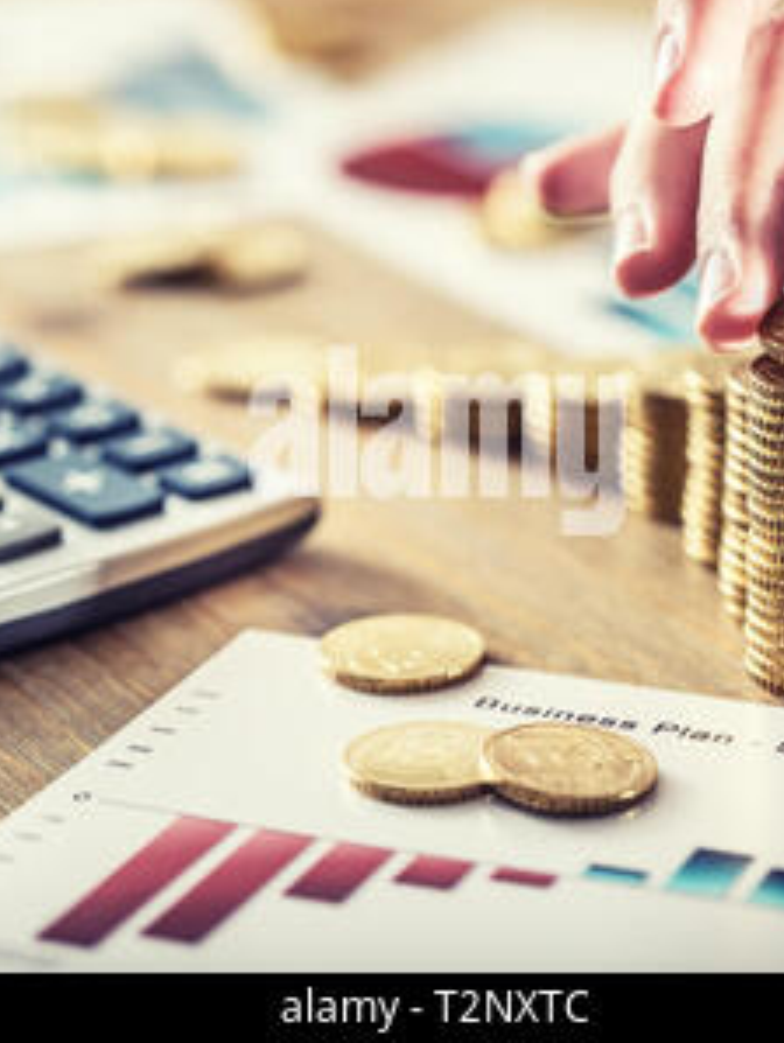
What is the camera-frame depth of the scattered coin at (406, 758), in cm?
52.1
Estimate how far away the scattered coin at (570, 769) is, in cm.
51.7
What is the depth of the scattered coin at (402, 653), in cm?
55.5
